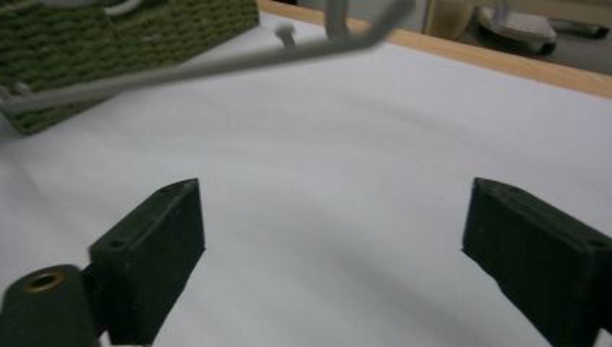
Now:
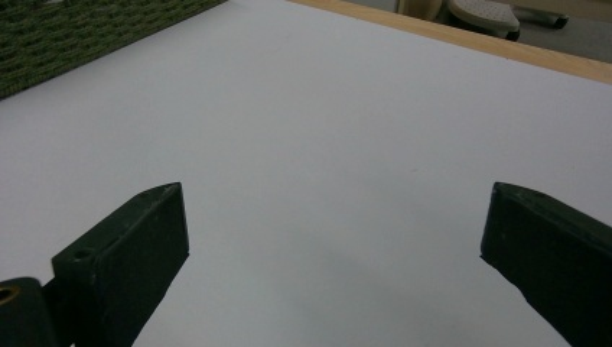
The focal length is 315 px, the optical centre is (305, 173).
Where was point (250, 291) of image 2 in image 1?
[278, 314]
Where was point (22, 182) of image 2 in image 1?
[74, 201]
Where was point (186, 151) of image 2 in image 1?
[220, 174]
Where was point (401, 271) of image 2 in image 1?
[426, 301]
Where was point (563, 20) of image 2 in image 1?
[604, 30]
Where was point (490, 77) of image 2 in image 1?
[519, 101]
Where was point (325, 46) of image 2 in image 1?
[352, 71]
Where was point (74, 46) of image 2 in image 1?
[120, 74]
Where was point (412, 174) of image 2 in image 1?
[437, 202]
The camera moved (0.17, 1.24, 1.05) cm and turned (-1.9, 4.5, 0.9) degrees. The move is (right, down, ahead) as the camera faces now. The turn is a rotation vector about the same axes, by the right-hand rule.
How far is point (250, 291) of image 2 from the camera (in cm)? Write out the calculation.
In image 1: (278, 314)
Lens distortion: small
Without the rotation = (278, 314) rotated by (1.9, -4.5, -0.9) degrees = (256, 304)
Disparity in y = 304 - 291 = 13 px
Pixels from centre = 304 - 173 = 131 px
Depth = (focal length × move down - pixels from centre × move ahead) / disparity = (315 × 1.24 - 131 × 1.05) / 13 = (390.6 - 137.55) / 13 = 253.05 / 13 = 19.5 cm
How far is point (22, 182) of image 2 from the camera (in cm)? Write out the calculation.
In image 1: (74, 201)
Lens distortion: small
Without the rotation = (74, 201) rotated by (1.9, -4.5, -0.9) degrees = (35, 196)
Disparity in y = 196 - 182 = 14 px
Pixels from centre = 196 - 173 = 23 px
Depth = (focal length × move down - pixels from centre × move ahead) / disparity = (315 × 1.24 - 23 × 1.05) / 14 = (390.6 - 24.15) / 14 = 366.45 / 14 = 26.2 cm
